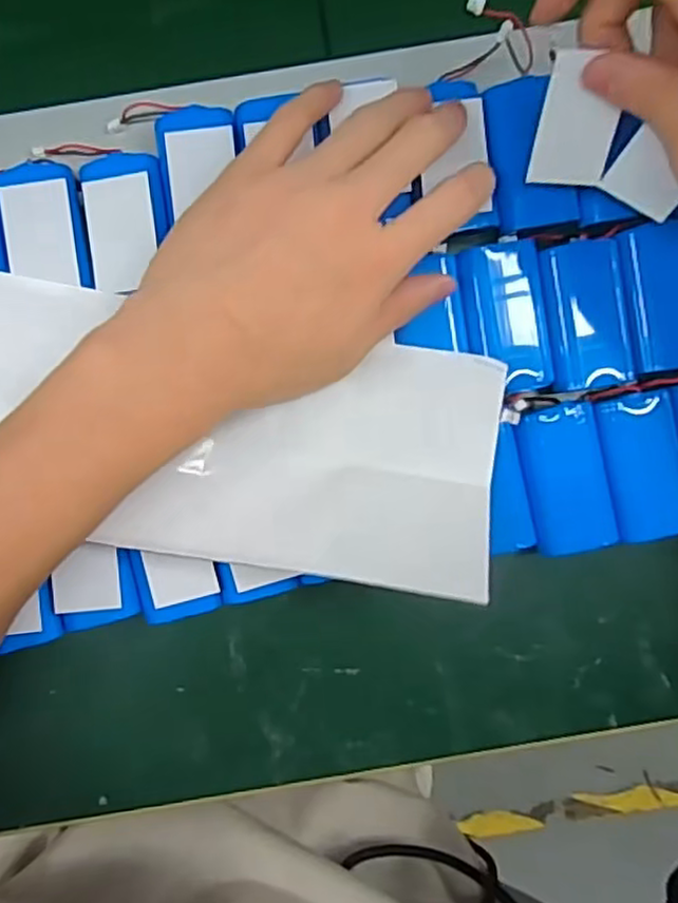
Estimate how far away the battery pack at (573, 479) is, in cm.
33.0
